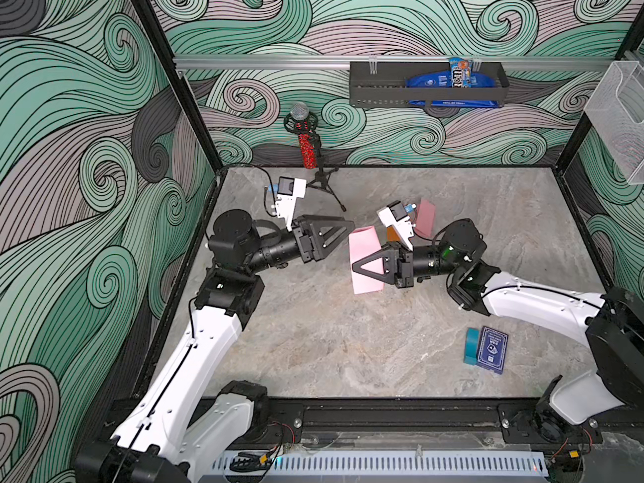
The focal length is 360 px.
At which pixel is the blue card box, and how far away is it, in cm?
(494, 343), 83.9 cm
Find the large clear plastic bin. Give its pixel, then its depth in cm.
(630, 117), 80.1 cm
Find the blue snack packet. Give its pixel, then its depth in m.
(460, 75), 0.917 m
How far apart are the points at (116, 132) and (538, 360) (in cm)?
107.4
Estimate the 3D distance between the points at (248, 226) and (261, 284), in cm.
10.8
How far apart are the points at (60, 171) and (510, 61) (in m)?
1.032
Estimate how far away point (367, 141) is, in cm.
119.7
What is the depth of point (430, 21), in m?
0.908
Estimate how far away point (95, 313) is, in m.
0.725
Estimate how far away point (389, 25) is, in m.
0.915
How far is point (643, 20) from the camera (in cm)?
87.0
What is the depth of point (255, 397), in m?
0.640
